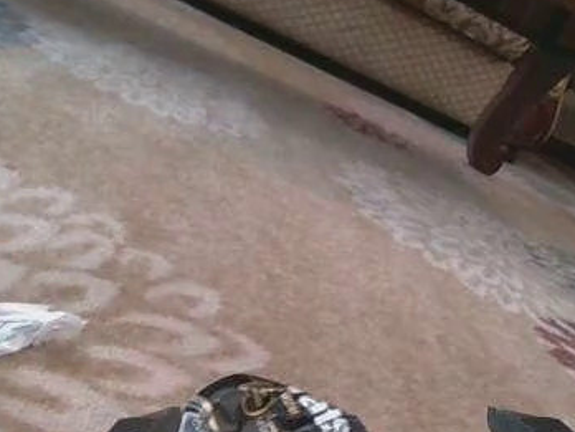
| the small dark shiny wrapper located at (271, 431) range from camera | 25.8 cm. |
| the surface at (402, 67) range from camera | 186.5 cm. |
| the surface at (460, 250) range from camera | 80.1 cm. |
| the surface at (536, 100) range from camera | 146.8 cm. |
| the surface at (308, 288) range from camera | 50.0 cm. |
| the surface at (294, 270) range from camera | 52.2 cm. |
